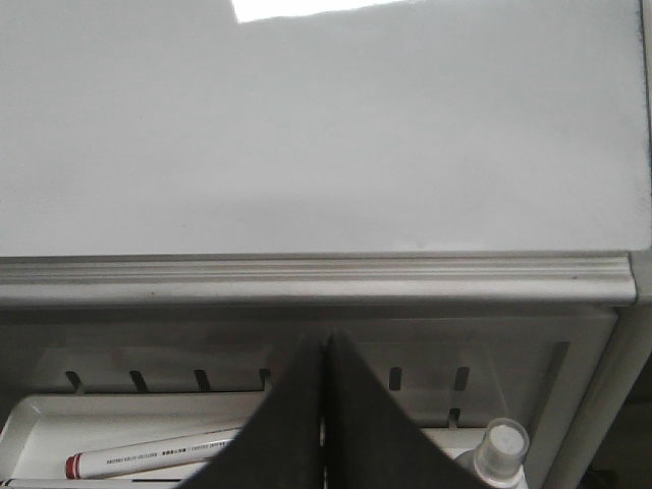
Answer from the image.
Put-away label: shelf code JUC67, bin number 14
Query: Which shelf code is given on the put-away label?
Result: JUC67
Query: Could you estimate how far the small white tray seen at column 143, row 416 is from the camera? Measure in centimetres. Digits only.
Result: 32.4
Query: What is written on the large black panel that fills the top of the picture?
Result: The panel is white, with no visible writing.
Query: Let me know the depth of the spot at pixel column 181, row 39. Measure in centimetres. Digits only.
Result: 20.7
Query: Which is farther away in this picture, the spot at pixel column 270, row 182 or the red-capped marker seen at column 154, row 455?
Result: red-capped marker seen at column 154, row 455
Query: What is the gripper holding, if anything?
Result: The gripper does not appear to be holding anything.
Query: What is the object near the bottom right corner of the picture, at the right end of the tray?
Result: It is a small, pale cylindrical object with a round end.
